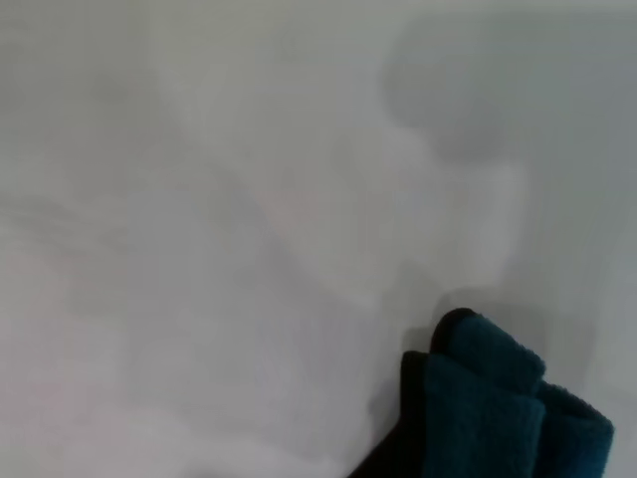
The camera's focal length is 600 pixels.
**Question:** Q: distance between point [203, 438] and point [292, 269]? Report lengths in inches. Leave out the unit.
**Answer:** 2.7

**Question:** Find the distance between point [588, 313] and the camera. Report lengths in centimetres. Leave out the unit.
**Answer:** 22.2

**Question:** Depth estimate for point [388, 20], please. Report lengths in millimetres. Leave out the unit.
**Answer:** 216

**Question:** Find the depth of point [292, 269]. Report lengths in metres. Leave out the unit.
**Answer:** 0.213

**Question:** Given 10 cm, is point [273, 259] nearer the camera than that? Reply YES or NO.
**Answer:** NO.

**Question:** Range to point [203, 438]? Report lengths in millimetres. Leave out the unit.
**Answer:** 214

